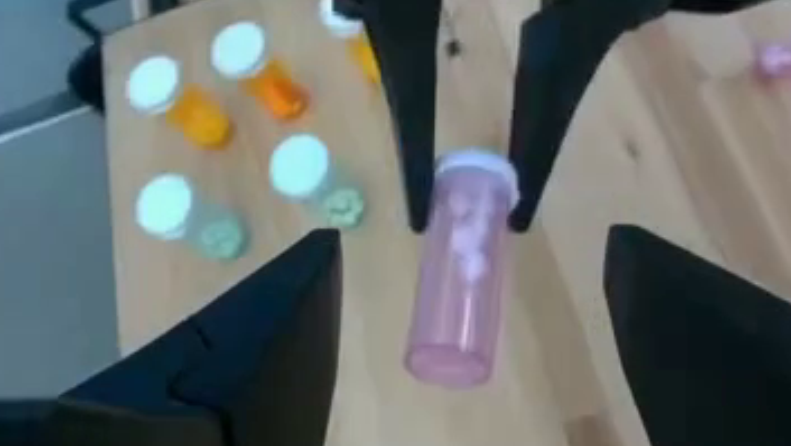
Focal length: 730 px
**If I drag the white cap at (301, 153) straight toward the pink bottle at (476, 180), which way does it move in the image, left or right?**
right

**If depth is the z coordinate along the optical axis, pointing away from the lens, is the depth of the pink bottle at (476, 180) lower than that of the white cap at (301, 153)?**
yes

